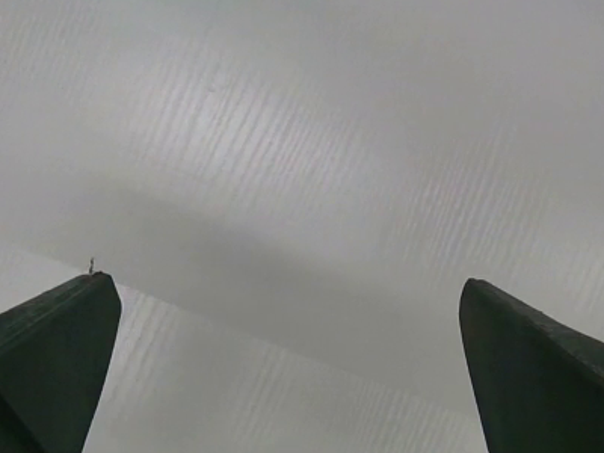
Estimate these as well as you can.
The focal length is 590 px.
dist the surface at x=298, y=385 to the surface at x=550, y=431, in centimeters? Answer in JSON. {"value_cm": 22.7}
what depth is the surface at x=486, y=172 at
[centimeters] Answer in JSON. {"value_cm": 32.1}
What is the distance between the camera and the surface at x=298, y=385, in centimeters? Answer in JSON. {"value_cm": 31.3}
Distance from the surface at x=402, y=207 to the surface at x=583, y=129, in centimeters? Answer in JSON. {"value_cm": 11.3}
How far away from the viewer does the surface at x=600, y=98 sit, in centimeters? Answer in JSON. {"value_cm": 32.7}
From where the camera sits, does the surface at x=550, y=431 lie nearer than the surface at x=483, y=261? Answer in JSON. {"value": true}
If I'm looking through this camera, how far away is the surface at x=583, y=129, in centimeters? Answer in JSON. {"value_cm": 32.6}
